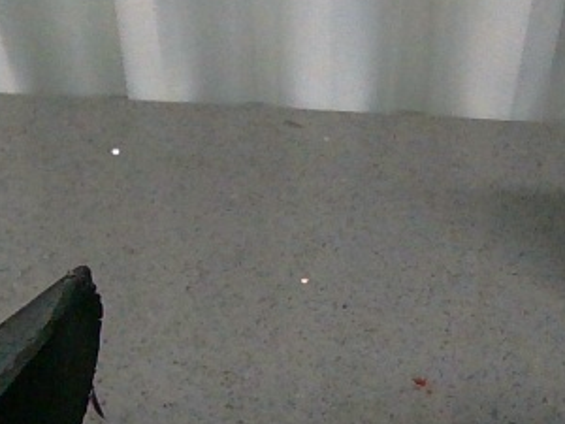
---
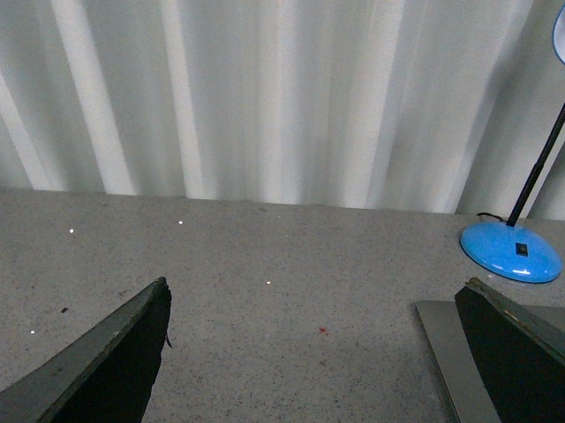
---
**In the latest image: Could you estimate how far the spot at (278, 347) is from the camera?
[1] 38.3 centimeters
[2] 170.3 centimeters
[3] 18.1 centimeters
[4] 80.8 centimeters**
1

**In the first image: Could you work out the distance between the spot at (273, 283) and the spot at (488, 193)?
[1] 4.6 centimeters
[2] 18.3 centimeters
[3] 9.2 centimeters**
2

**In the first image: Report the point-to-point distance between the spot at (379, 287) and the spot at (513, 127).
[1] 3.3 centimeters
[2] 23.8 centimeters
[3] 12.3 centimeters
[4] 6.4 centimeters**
2

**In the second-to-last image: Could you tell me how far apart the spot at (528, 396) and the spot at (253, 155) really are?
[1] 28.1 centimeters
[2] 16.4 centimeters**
1

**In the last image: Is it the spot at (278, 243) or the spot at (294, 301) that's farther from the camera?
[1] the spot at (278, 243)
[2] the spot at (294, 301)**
1

